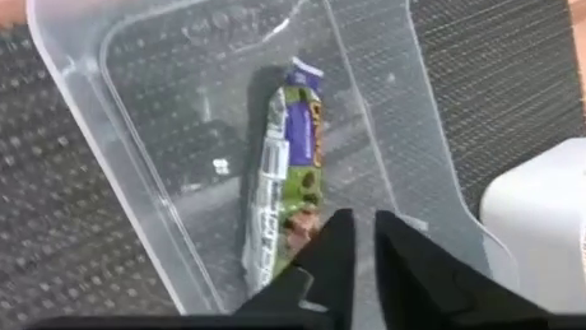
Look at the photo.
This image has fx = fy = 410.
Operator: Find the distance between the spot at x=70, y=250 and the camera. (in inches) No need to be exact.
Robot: approximately 8 inches
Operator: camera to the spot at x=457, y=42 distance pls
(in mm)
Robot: approximately 258 millimeters
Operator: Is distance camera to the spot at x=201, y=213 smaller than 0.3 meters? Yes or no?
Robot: yes
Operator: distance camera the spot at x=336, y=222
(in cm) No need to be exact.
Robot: approximately 10 centimeters
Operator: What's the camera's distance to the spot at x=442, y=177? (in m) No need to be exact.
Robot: approximately 0.27 meters
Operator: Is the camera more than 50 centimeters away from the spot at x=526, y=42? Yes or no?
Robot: no
